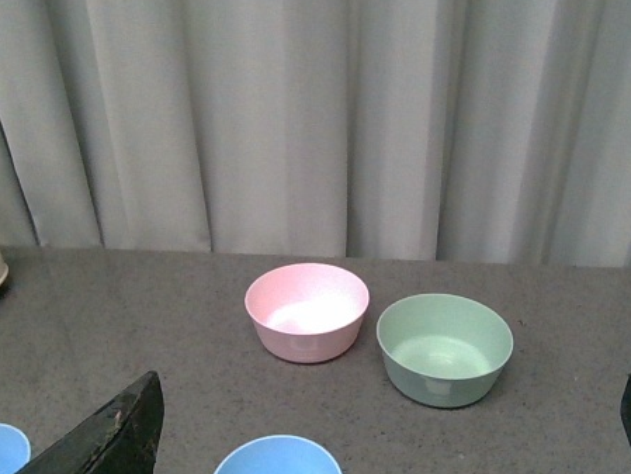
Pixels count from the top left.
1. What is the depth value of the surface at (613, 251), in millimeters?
689 mm
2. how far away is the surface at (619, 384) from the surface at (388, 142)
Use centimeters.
34.5 cm
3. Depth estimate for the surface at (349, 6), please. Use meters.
0.590 m
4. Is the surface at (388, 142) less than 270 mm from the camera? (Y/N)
N
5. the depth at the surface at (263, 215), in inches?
27.7 in
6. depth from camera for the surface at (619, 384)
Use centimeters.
49.4 cm
